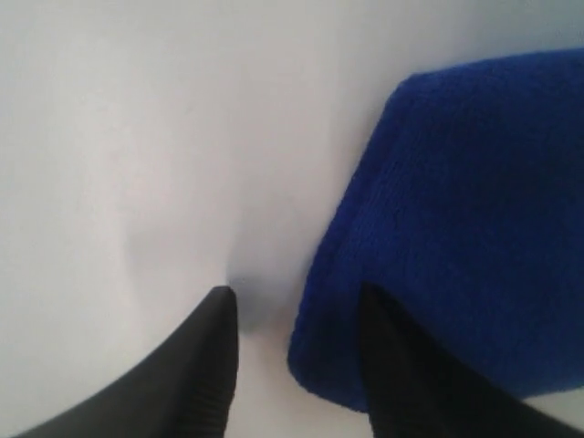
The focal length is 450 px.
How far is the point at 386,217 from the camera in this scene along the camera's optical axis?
0.379 feet

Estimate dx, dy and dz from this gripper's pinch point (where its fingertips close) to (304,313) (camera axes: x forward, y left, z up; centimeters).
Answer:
(0.4, -0.2, 0.0)

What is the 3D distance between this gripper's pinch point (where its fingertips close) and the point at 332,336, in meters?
0.012

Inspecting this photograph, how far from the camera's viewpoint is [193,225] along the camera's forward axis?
0.126 m

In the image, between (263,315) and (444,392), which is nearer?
(444,392)

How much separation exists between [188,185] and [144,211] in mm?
14

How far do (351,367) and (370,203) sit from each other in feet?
0.151

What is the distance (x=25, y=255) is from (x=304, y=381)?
0.283 ft

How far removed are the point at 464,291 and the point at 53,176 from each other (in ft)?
0.377

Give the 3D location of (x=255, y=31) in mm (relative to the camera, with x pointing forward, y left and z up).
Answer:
(117, 9, 43)

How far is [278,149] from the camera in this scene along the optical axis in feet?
0.400

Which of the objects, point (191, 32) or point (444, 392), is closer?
point (444, 392)

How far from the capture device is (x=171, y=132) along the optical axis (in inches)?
4.79

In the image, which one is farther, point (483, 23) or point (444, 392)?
point (483, 23)

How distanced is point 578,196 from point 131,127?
4.57 inches

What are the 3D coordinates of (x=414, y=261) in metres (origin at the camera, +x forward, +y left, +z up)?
(0.117, -0.032, -0.016)

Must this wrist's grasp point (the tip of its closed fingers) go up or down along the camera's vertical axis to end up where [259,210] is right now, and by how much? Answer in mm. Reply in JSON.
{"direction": "up", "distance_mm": 29}

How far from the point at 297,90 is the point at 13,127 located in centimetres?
7.7

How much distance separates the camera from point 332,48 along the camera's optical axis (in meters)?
0.117

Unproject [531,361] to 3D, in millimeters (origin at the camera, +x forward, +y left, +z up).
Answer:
(122, -65, -44)

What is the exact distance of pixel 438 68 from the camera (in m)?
0.117

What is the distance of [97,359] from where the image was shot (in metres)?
0.132

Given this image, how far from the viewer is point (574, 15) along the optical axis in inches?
4.50

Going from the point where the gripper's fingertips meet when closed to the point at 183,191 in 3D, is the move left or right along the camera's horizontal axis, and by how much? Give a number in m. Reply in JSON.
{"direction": "left", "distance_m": 0.031}

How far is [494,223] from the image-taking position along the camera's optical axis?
4.53 inches
